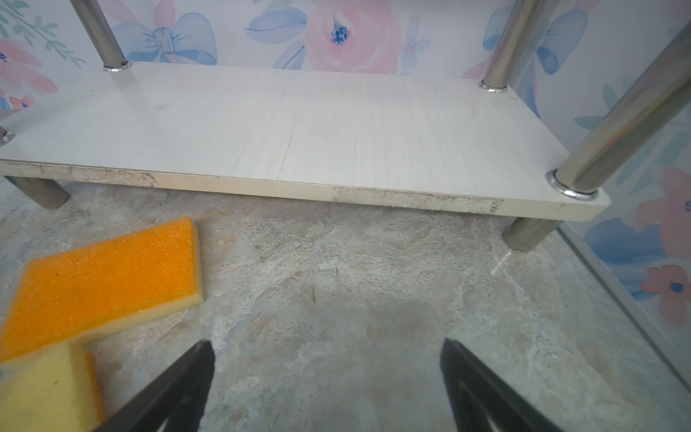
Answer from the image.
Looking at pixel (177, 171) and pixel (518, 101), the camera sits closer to pixel (177, 171).
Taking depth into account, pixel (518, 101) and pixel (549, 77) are 126 millimetres apart.
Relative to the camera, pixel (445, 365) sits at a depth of 92 millimetres.
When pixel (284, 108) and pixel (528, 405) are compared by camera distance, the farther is pixel (284, 108).
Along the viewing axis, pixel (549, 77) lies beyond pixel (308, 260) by 113 millimetres.
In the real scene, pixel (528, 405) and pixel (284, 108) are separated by 249 millimetres, point to point.
